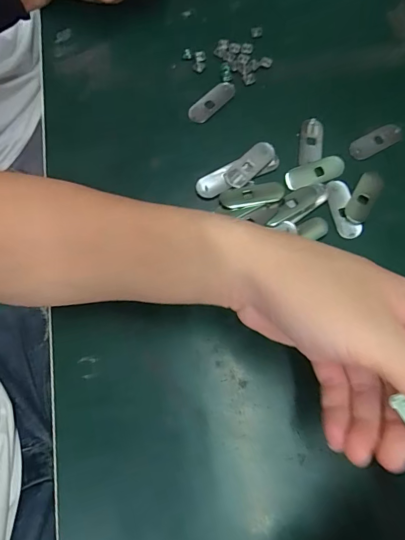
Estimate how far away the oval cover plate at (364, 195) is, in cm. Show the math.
Edge pixels: (377, 173), (351, 222)
Physical size ≈ 4.4 cm
Size in the image = √((377 - 351)² + (222 - 173)²) = 55 px
Focal length ≈ 390 px
Depth = focal length × physical size / size in the image = 390 × 4.4 / 55 = 31.2 cm
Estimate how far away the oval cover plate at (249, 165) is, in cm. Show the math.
Edge pixels: (226, 183), (272, 146)
Physical size ≈ 4.8 cm
Size in the image = √((272 - 226)² + (183 - 146)²) = 59 px
Depth = focal length × physical size / size in the image = 390 × 4.8 / 59 = 31.7 cm
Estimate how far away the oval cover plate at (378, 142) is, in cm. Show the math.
Edge pixels: (350, 155), (401, 128)
Physical size ≈ 4.9 cm
Size in the image = √((401 - 350)² + (155 - 128)²) = 58 px
Depth = focal length × physical size / size in the image = 390 × 4.9 / 58 = 32.9 cm
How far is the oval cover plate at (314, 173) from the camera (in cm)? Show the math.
Edge pixels: (285, 183), (344, 164)
Physical size ≈ 5.1 cm
Size in the image = √((344 - 285)² + (183 - 164)²) = 62 px
Depth = focal length × physical size / size in the image = 390 × 5.1 / 62 = 32.1 cm
